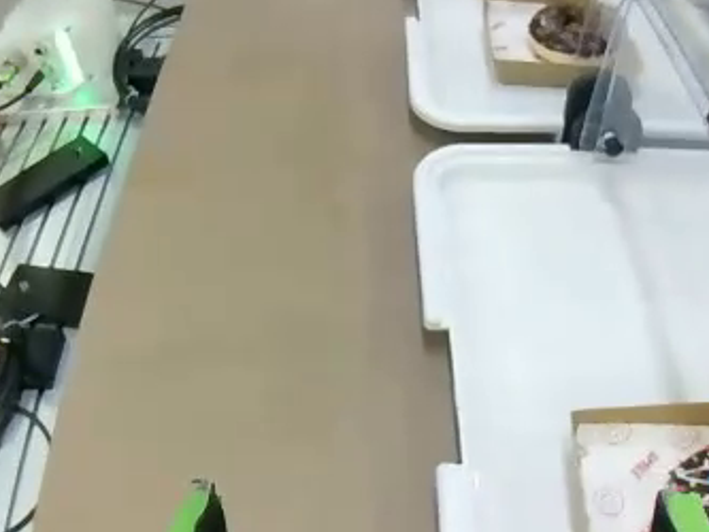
Compare the point at <533, 260> with the point at <388, 96>: which one is closer to the camera?
point at <533, 260>
Is the point at <441, 513> set back farther from the camera than the point at <24, 473>? Reply YES or NO.
NO
closest to cam between the point at <79, 196> and the point at <601, 152>?
point at <601, 152>
Tell me how far into the scene the point at <371, 126> sits, measured from the camera. In centimeters, please. Digits only.
65.9
Please compute the straight-line distance between the point at <371, 126> and the point at <388, 96>. In centimeters, please. Digits only.
4.6
